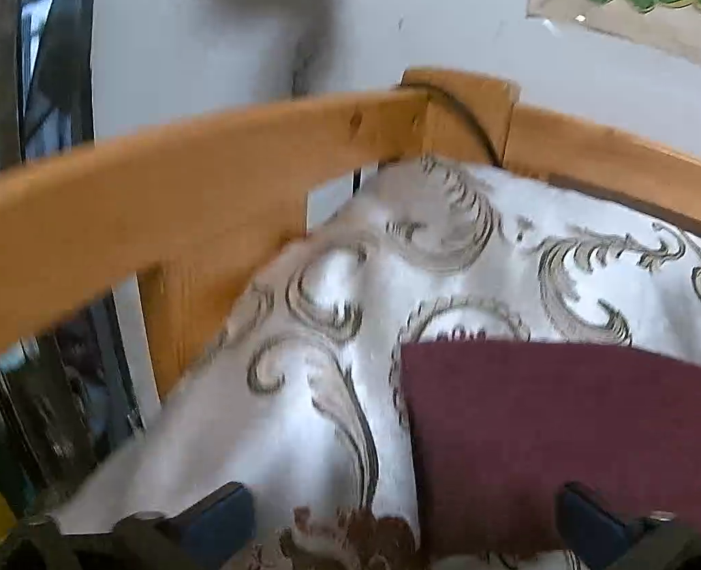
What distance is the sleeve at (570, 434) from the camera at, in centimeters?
Around 18.3cm.
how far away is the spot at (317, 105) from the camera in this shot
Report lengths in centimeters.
It's 31.1cm away.
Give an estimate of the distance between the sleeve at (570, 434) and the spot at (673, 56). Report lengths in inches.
16.5in
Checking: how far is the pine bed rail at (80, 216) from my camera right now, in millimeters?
184mm or so.
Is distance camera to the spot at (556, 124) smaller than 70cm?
Yes
